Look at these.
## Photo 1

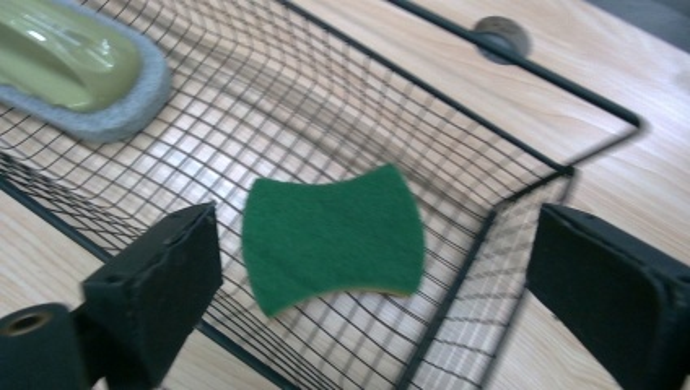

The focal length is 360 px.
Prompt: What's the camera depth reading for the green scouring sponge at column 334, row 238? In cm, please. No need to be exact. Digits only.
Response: 20

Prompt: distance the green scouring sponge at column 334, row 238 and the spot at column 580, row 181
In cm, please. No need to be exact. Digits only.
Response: 18

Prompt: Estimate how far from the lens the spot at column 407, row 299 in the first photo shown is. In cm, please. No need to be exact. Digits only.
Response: 21

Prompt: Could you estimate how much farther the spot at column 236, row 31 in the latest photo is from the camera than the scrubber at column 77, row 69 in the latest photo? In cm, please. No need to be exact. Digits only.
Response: 6

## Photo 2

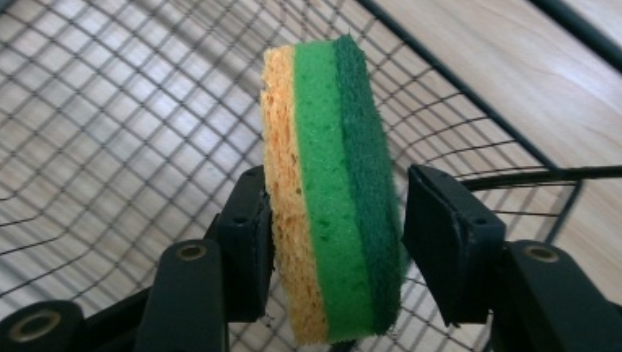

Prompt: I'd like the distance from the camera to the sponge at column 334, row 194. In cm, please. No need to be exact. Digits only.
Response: 8

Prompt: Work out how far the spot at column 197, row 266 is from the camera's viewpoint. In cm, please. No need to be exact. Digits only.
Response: 6

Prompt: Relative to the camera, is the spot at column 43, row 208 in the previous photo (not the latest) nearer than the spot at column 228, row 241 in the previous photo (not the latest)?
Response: yes

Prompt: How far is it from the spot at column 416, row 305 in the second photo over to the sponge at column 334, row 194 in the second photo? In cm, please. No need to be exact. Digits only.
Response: 13

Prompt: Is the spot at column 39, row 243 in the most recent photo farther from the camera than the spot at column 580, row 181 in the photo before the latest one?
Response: no

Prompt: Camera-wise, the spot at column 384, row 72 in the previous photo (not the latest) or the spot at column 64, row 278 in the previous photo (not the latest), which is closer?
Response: spot at column 64, row 278 in the previous photo (not the latest)

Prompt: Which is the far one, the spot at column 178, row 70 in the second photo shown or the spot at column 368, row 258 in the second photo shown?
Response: spot at column 178, row 70 in the second photo shown

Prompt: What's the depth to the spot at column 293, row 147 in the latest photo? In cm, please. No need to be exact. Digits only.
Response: 8

